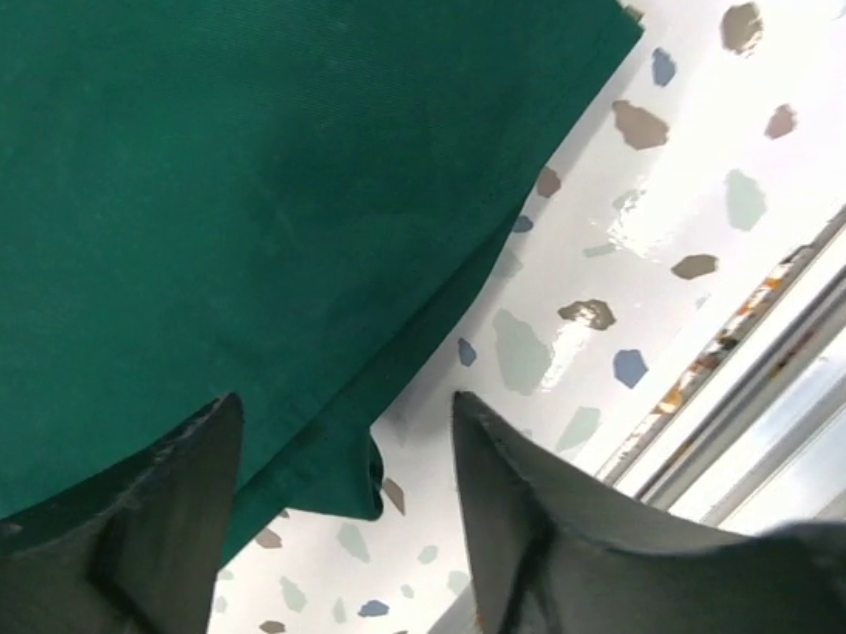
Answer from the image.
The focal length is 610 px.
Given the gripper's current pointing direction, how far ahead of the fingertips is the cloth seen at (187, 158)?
Approximately 6.3 cm.
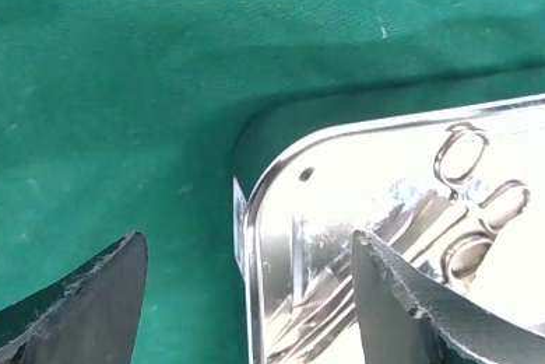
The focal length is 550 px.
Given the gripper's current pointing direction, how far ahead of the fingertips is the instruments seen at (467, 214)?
Approximately 6.3 cm.
